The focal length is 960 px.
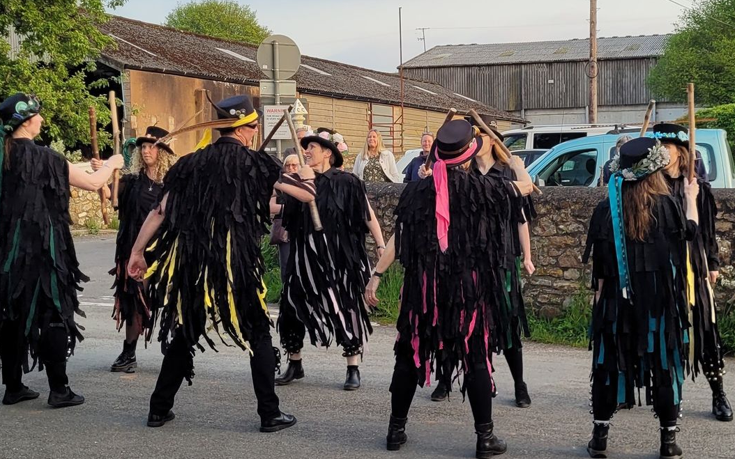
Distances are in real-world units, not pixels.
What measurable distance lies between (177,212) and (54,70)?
18.6 metres

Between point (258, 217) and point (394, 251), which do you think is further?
point (258, 217)

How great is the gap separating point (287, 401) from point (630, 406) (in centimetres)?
237

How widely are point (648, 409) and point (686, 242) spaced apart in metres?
1.51

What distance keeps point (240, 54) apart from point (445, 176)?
3336 cm

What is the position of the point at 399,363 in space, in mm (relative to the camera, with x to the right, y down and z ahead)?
(182, 754, 5363)

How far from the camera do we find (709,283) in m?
5.77

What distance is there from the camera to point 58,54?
2232 cm

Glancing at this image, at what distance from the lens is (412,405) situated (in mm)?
6345

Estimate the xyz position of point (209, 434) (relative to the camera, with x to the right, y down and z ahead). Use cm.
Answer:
(-93, 121, 563)

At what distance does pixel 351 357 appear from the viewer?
6871 millimetres

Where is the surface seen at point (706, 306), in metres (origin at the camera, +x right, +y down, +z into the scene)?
(1.98, 0.45, 5.62)

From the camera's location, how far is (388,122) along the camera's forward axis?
4174 centimetres

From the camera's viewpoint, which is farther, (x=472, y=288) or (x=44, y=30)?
(x=44, y=30)

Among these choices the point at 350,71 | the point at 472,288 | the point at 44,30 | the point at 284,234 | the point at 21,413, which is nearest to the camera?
the point at 472,288

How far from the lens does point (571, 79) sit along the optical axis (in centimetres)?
6044

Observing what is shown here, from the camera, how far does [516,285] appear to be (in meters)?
6.15

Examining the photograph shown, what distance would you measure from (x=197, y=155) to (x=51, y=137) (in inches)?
730

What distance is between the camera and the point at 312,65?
4323cm

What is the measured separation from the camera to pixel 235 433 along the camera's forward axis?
18.6 ft

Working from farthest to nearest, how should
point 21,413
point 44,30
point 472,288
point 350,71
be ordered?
point 350,71 → point 44,30 → point 21,413 → point 472,288

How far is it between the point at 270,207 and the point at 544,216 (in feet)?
12.8

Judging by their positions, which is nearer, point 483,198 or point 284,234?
point 483,198
